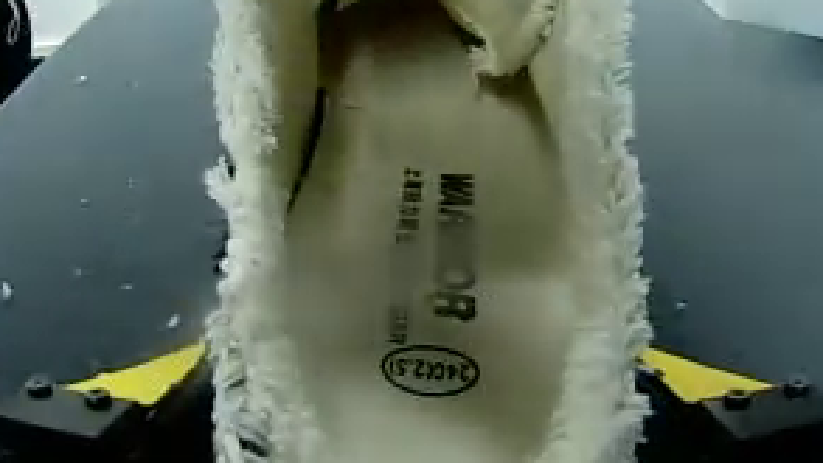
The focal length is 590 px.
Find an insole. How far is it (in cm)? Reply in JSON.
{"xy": [428, 273], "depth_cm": 12.4}
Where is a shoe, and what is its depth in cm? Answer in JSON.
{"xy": [428, 329], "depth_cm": 11.0}
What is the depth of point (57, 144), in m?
0.19
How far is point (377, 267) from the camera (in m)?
0.12
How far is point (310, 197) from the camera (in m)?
0.14
